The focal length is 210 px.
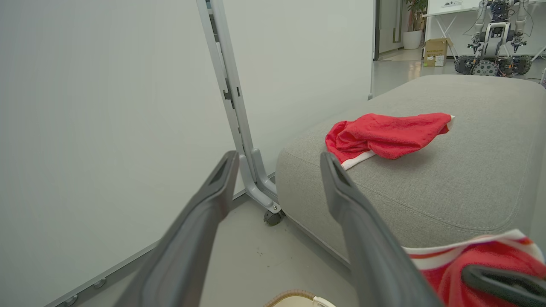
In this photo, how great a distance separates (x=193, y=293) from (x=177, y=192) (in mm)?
772

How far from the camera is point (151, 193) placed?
0.698 metres

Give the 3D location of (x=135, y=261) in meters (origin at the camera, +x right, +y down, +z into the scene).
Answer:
(-0.515, 0.370, 0.742)

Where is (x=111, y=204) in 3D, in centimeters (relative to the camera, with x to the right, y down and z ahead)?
(-51.0, 13.4, 62.9)

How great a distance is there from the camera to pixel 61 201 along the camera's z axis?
547mm

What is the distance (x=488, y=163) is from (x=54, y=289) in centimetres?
119.6

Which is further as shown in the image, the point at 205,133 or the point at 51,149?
the point at 205,133

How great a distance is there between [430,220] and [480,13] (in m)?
3.288

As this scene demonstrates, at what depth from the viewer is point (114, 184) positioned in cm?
62.1

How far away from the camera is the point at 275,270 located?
66.9 cm

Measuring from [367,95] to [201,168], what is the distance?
1.143 m

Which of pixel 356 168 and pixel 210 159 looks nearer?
pixel 356 168

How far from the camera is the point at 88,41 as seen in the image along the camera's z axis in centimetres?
49.4

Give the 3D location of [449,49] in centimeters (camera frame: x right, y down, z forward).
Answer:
(243.6, -156.9, 274.7)

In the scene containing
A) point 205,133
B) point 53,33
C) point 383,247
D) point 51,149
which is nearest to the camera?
point 383,247

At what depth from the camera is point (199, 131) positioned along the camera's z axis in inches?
29.33

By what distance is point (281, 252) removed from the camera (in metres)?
0.724

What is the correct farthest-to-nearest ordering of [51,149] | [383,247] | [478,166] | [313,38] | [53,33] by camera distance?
[313,38], [51,149], [53,33], [478,166], [383,247]

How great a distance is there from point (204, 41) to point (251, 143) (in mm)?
411

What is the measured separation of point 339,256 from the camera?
571mm

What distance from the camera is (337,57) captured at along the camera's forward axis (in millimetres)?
1072

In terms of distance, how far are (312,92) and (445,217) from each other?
2.729ft

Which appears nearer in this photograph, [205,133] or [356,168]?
[356,168]
